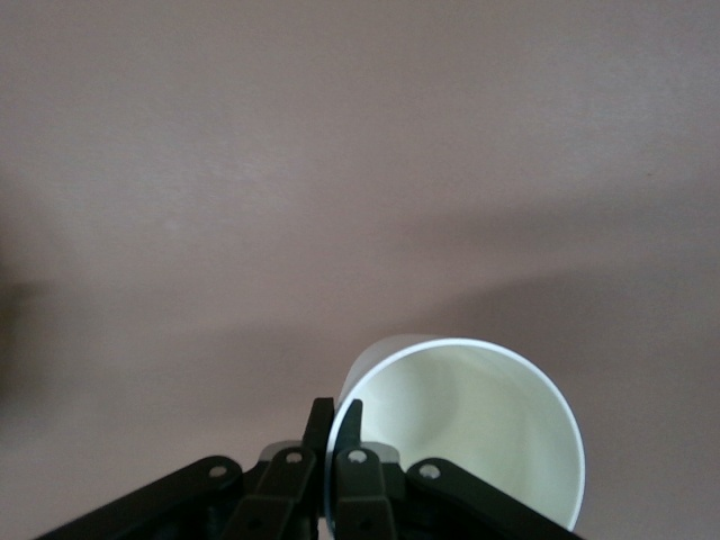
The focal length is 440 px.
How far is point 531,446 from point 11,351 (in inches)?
14.77

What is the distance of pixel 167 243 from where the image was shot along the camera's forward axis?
31.7 centimetres

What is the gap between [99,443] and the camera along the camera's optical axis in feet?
1.132

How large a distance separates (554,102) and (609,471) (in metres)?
0.283

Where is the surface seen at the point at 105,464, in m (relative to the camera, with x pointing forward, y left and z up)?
(0.348, 0.208, -0.152)

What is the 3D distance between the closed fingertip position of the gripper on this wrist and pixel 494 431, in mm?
75

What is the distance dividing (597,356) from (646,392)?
49 mm

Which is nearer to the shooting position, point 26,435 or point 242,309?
point 242,309

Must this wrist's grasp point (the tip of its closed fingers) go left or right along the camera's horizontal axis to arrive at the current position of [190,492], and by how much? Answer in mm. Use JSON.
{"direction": "left", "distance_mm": 30}

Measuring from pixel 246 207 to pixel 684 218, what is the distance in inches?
12.27

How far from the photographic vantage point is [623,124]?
29.7 centimetres

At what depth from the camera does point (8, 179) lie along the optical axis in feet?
1.024

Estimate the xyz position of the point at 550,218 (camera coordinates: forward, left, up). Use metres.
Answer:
(0.309, -0.133, 0.040)

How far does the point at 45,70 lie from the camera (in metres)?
0.299

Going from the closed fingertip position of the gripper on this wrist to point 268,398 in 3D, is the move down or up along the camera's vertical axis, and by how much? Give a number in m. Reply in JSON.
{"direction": "down", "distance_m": 0.033}

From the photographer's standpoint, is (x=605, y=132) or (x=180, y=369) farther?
(x=180, y=369)

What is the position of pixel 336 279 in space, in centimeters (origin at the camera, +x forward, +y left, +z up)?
(31.9, 1.9, -0.3)

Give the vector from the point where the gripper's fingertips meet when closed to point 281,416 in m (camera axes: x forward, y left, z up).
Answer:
(0.173, 0.053, -0.048)

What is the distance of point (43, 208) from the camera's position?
12.40 inches

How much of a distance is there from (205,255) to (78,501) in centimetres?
23.4

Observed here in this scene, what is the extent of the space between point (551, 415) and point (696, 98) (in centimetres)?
26.9

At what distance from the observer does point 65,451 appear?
347mm

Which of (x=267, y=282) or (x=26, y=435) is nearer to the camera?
(x=267, y=282)

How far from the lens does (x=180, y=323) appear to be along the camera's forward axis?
0.327 meters

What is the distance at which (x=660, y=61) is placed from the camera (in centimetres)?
29.1
